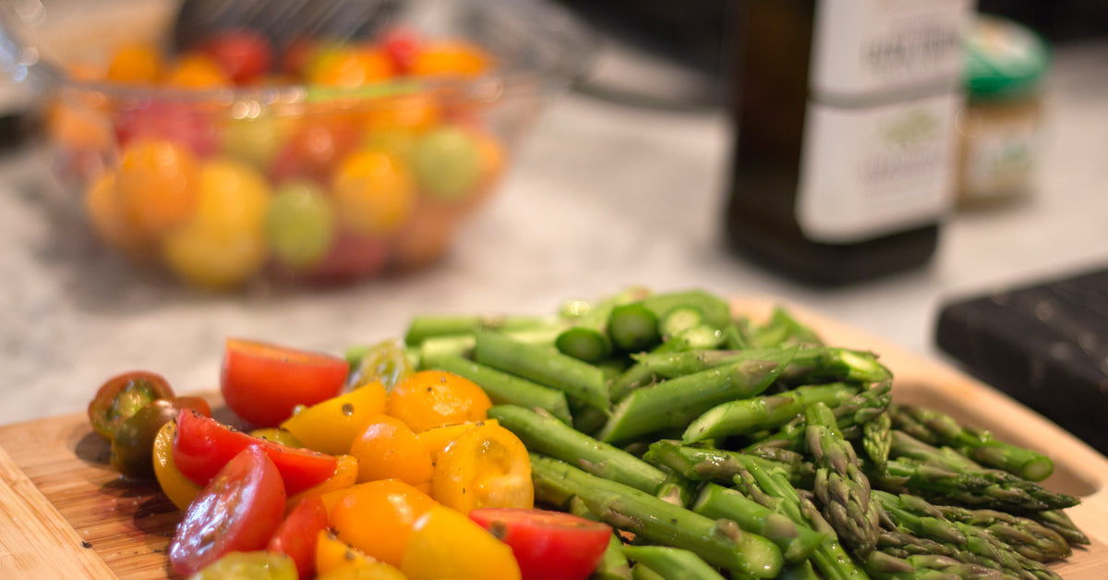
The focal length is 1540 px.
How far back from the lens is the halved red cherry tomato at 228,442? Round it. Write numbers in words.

Forty-one centimetres

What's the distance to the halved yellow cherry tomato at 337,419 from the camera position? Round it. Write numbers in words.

Forty-two centimetres

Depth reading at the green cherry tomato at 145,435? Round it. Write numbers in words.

Forty-three centimetres

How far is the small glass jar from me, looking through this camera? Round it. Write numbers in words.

Sixty-six centimetres

